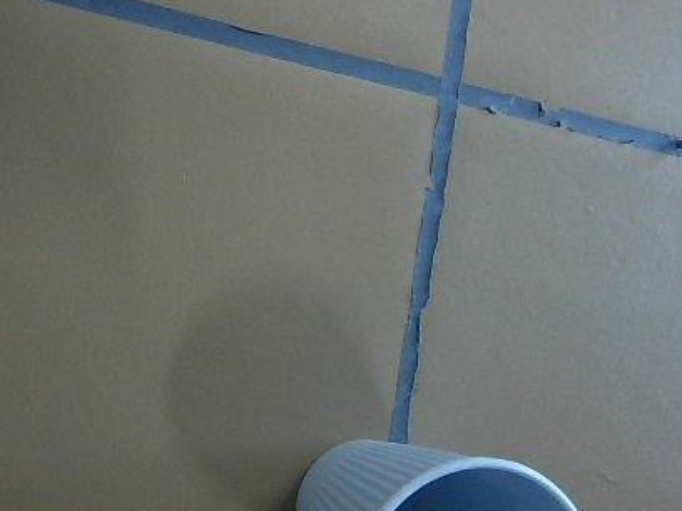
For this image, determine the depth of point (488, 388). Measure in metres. Depth: 0.362 metres.
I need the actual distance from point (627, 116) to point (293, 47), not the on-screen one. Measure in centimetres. roughly 17.2 centimetres
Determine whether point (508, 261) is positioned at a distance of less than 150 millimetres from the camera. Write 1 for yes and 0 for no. 0
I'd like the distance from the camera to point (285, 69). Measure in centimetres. Somewhere near 33.7 centimetres.
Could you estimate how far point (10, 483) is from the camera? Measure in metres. I'd estimate 0.297 metres.
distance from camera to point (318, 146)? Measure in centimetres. About 34.0 centimetres.
